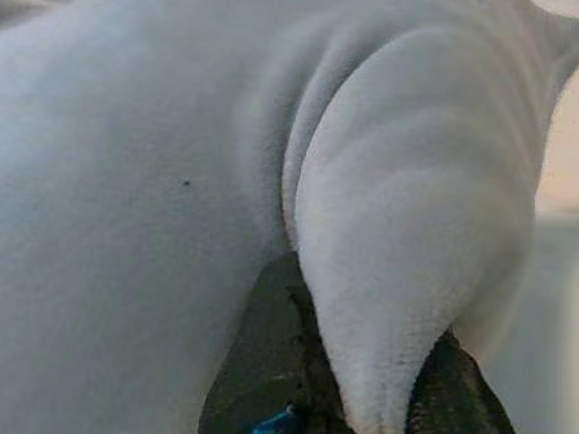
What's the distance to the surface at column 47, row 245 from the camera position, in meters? Its depth is about 0.088 m.
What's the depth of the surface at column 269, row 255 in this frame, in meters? It's about 0.096 m away.
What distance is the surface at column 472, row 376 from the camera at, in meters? Approximately 0.065 m.
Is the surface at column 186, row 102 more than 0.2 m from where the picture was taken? Nope.
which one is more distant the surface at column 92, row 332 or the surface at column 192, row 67 The surface at column 192, row 67, I'd say.
